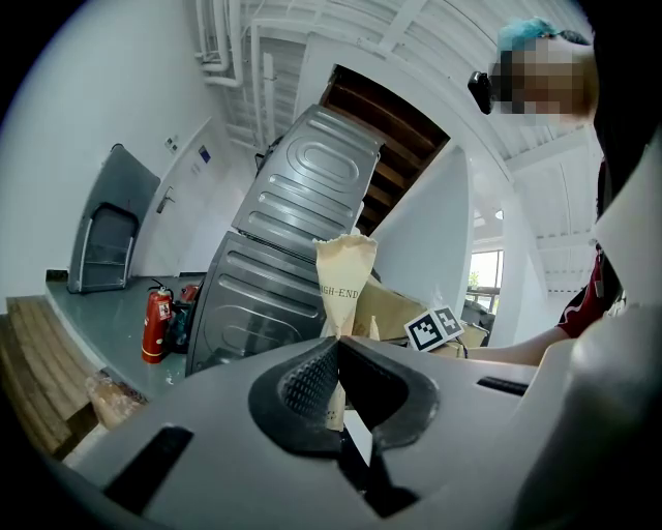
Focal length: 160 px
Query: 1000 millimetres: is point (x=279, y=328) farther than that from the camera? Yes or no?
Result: No
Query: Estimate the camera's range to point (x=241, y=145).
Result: 186.8 centimetres
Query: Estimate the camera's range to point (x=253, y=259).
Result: 55.9 centimetres
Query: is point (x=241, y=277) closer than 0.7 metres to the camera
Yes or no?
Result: Yes
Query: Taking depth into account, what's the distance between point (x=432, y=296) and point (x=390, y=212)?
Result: 163.4 centimetres
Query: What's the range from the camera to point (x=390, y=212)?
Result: 200.0 centimetres
